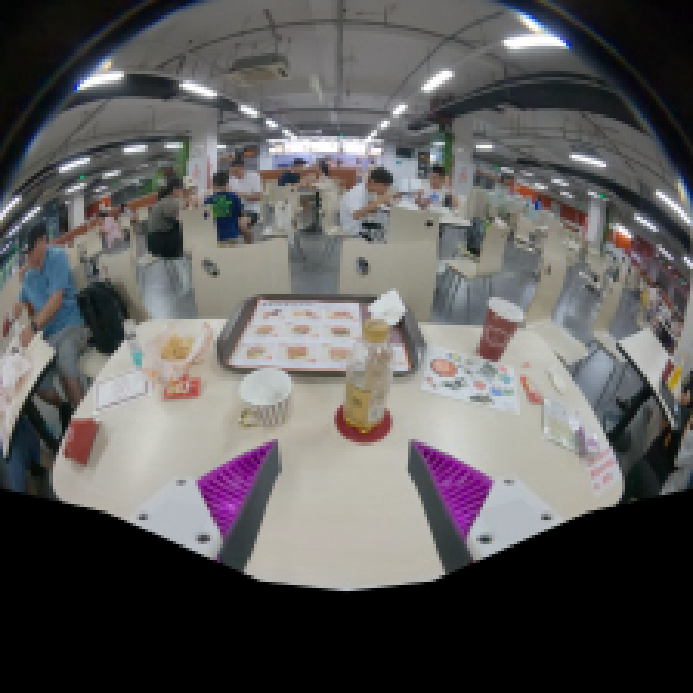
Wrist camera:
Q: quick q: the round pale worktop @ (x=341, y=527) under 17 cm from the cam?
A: No.
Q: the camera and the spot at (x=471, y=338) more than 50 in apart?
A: No.
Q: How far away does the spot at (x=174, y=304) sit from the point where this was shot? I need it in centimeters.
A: About 246 cm.
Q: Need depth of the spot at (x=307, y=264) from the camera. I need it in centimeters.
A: About 325 cm.
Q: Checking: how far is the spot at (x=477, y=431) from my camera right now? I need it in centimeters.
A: About 41 cm.
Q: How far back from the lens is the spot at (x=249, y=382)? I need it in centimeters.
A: About 40 cm.
